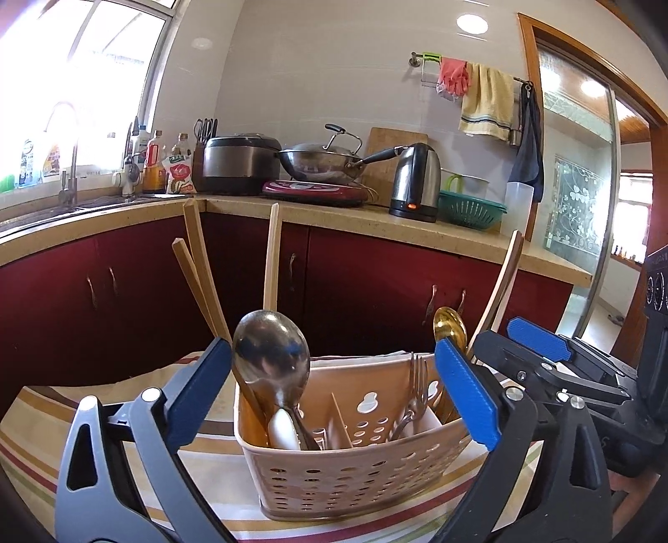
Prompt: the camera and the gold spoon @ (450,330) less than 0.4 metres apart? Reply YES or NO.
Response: YES.

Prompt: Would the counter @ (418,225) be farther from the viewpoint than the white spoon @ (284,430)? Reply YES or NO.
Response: YES.

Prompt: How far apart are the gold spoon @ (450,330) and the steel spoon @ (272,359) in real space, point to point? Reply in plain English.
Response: distance from the gold spoon @ (450,330) to the steel spoon @ (272,359) is roughly 0.145 metres

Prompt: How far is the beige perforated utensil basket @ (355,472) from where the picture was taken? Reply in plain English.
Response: Looking through the camera, the beige perforated utensil basket @ (355,472) is about 0.113 metres away.

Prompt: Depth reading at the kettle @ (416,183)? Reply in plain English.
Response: In camera coordinates, the kettle @ (416,183) has a depth of 0.667 metres.

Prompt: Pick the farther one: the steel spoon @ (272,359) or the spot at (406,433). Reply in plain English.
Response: In terms of distance to the camera, between the steel spoon @ (272,359) and the spot at (406,433) the larger belongs to the spot at (406,433).

